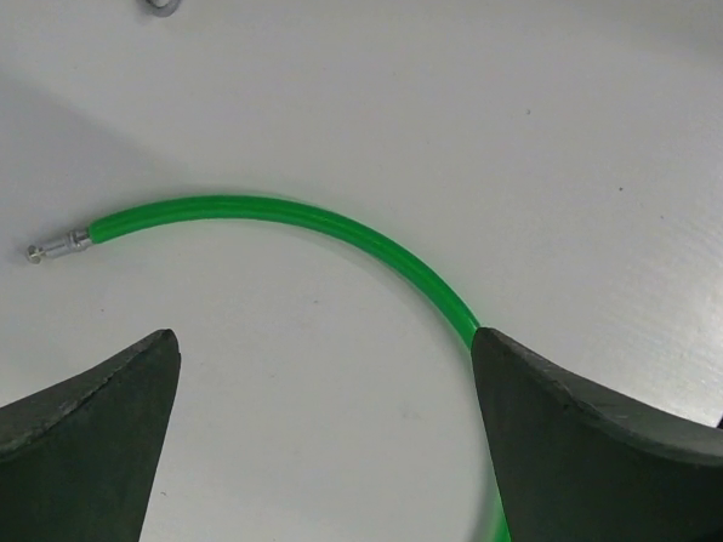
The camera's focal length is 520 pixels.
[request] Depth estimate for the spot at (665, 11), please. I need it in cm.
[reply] around 28.2 cm
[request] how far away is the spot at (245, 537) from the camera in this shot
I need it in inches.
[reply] around 10.6 in
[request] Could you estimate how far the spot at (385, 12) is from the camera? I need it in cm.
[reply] around 26.4 cm
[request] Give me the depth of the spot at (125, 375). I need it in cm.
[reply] around 10.6 cm
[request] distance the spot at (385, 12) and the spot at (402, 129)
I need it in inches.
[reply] around 2.3 in
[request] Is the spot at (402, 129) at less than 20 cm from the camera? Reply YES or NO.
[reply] NO
